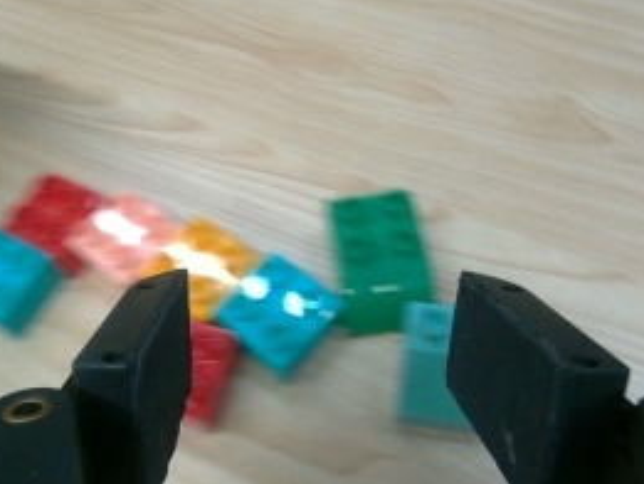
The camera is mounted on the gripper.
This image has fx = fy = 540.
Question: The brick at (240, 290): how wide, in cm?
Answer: 3.4 centimetres

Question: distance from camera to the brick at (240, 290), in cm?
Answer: 18.4 centimetres

